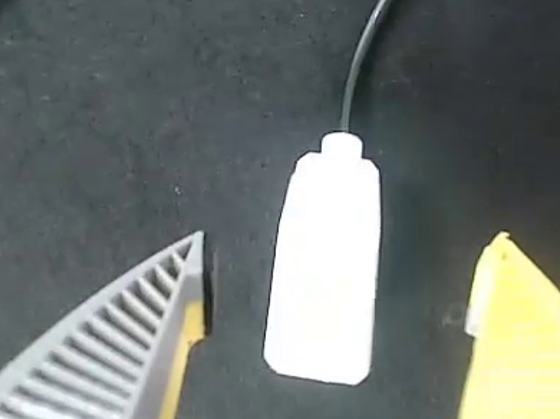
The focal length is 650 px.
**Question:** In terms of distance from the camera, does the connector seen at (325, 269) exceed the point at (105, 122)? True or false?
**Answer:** false

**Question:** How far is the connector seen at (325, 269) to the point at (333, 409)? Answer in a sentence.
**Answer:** The connector seen at (325, 269) and the point at (333, 409) are 0.067 m apart.

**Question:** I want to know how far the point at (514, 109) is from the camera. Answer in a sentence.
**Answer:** In camera coordinates, the point at (514, 109) has a depth of 0.164 m.

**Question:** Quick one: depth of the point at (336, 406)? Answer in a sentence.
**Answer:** The point at (336, 406) sits 0.178 m from the camera.

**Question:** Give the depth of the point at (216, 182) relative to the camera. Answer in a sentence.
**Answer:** The point at (216, 182) has a depth from the camera of 0.178 m.

